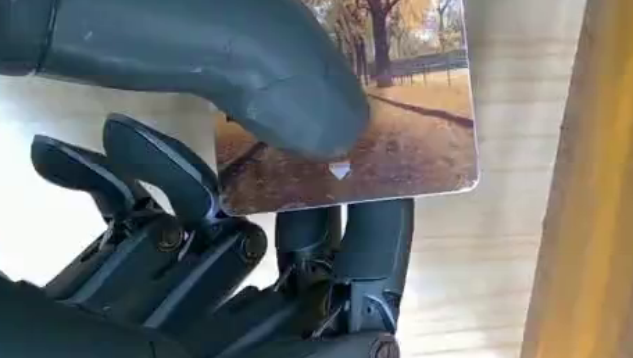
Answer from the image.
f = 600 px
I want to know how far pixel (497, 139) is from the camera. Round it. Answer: Looks like 18 centimetres.
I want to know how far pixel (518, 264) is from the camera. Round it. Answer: Looks like 20 centimetres.
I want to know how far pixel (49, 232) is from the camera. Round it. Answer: Looks like 20 centimetres.
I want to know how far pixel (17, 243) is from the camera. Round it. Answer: Looks like 20 centimetres.
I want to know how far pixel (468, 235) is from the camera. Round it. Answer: Looks like 20 centimetres.
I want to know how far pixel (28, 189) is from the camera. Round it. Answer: Looks like 19 centimetres.
